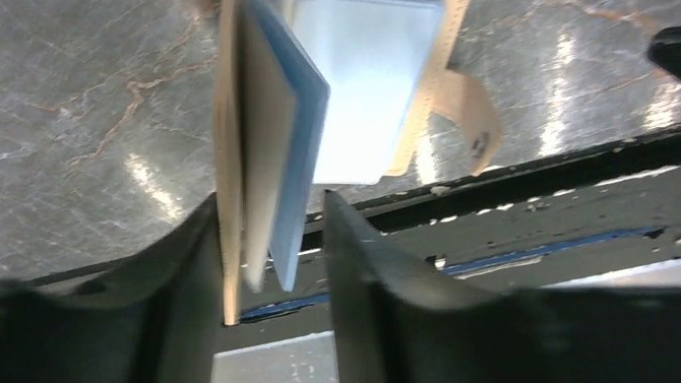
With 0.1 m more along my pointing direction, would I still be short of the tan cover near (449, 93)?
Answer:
No.
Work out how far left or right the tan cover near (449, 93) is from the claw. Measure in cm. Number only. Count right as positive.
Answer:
8
